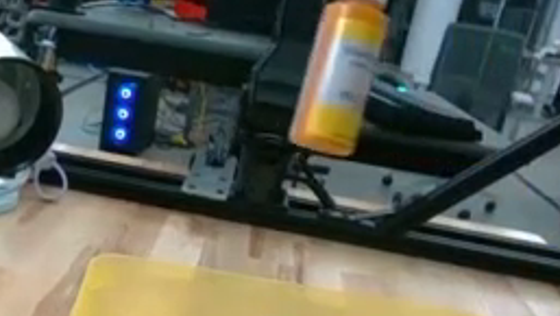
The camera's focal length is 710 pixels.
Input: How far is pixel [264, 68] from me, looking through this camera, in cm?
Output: About 73.3 centimetres
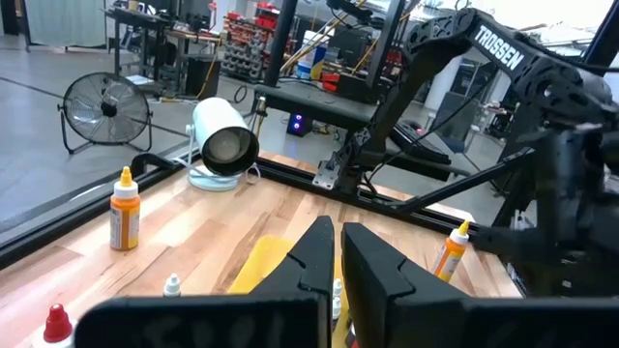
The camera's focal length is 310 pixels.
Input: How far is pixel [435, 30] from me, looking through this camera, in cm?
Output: About 49.8 centimetres
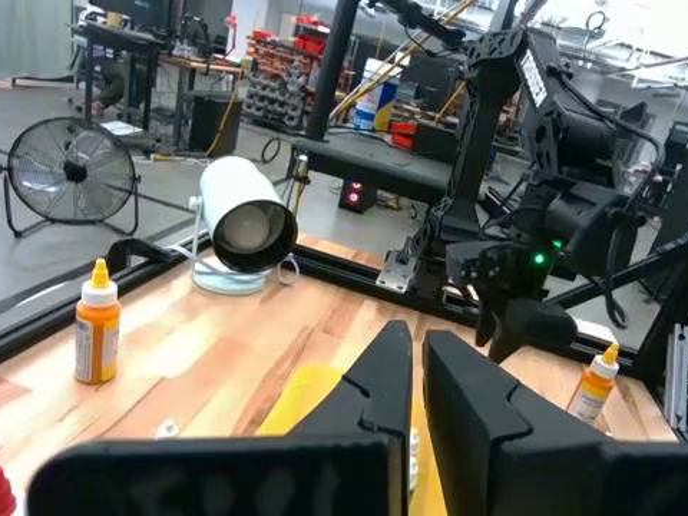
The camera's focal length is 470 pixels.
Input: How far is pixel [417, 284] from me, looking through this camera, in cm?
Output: About 72.0 centimetres
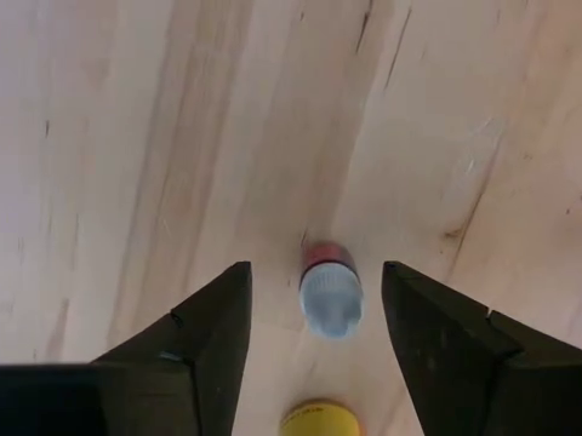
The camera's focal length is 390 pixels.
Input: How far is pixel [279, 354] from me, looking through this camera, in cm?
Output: About 14.7 centimetres
